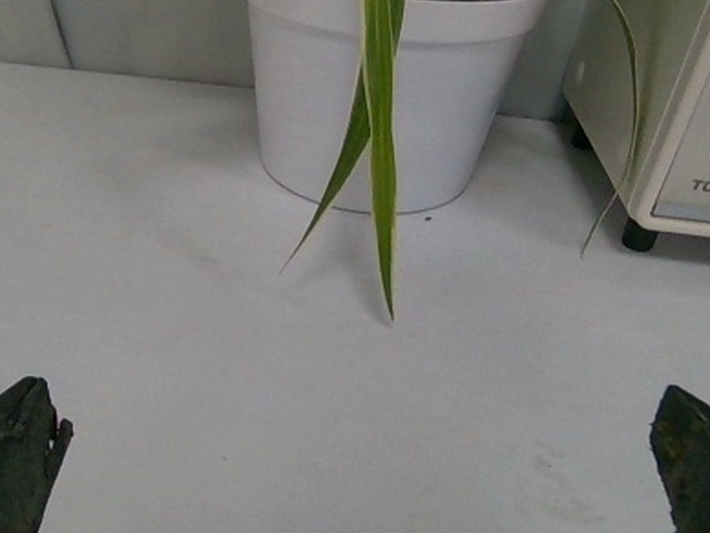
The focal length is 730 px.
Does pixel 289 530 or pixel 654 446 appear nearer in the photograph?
pixel 654 446

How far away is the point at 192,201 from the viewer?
43.1 cm

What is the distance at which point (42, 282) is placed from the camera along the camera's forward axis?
348mm

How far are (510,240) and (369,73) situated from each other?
0.174 m

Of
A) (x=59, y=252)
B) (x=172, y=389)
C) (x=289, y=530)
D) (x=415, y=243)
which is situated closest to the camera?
(x=289, y=530)

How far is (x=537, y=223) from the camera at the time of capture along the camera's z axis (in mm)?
455

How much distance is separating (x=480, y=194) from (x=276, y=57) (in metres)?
0.162

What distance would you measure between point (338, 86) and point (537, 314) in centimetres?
15.5

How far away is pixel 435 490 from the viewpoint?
0.272 m

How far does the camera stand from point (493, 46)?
380 millimetres

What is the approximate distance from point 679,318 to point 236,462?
9.64 inches

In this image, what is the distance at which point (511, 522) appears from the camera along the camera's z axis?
0.868 ft

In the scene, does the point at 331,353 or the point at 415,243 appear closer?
the point at 331,353

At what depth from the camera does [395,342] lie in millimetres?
342

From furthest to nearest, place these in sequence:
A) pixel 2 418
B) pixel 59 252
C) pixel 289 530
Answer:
pixel 59 252, pixel 289 530, pixel 2 418

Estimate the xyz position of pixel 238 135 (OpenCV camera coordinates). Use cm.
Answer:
(-8.4, -9.4, 51.9)

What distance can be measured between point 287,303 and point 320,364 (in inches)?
1.78

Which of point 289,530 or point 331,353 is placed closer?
point 289,530

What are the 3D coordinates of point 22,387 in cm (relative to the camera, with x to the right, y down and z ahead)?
(-4.2, 1.5, 8.9)

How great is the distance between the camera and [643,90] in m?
0.407

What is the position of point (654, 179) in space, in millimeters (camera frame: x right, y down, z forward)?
(153, -44, 391)

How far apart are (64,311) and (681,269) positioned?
1.097 feet

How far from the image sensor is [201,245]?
39.1 cm
